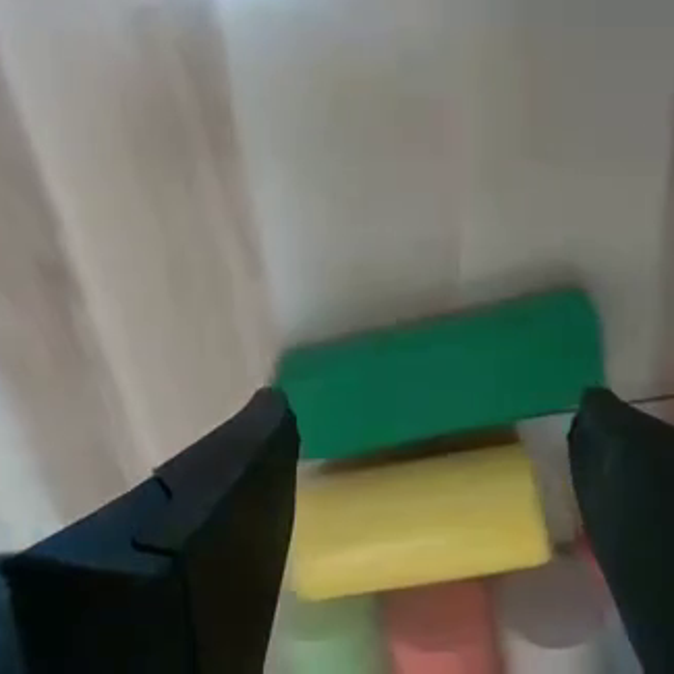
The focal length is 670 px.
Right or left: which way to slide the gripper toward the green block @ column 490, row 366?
right

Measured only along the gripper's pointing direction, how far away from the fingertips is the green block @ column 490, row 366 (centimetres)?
3.9cm

